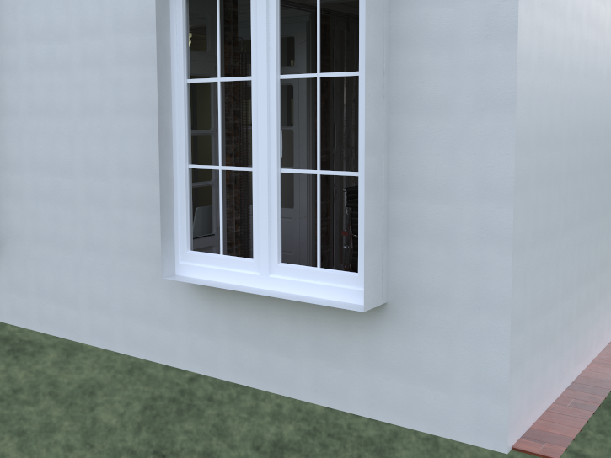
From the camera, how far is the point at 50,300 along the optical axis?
595 cm

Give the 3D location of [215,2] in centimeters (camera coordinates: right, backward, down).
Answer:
(-75, -610, -188)

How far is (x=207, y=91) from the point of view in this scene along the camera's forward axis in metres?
6.16

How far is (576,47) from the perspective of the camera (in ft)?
14.7

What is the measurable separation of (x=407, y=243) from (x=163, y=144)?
1.71 metres

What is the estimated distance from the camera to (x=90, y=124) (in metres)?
5.43

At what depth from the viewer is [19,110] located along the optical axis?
5891mm

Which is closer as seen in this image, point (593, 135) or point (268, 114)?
point (268, 114)

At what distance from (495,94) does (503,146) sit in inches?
10.2

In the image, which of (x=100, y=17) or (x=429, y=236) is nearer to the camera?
(x=429, y=236)

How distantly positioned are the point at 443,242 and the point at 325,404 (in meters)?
1.29

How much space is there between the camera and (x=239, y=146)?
6.51 metres

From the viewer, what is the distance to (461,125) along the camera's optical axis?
3.83 metres

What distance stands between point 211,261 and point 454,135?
178 centimetres

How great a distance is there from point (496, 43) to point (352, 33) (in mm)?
7113

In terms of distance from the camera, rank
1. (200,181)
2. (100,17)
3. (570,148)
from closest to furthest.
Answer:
(570,148) < (100,17) < (200,181)

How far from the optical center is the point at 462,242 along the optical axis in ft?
12.8

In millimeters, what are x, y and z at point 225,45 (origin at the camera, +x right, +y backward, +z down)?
(-680, -6262, -1557)

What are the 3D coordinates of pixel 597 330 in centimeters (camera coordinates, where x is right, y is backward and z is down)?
(208, -541, 72)

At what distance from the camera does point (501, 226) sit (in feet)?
12.4

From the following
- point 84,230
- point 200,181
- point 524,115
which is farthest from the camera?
point 200,181

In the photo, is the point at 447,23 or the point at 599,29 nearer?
the point at 447,23

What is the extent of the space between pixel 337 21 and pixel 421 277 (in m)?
4.24
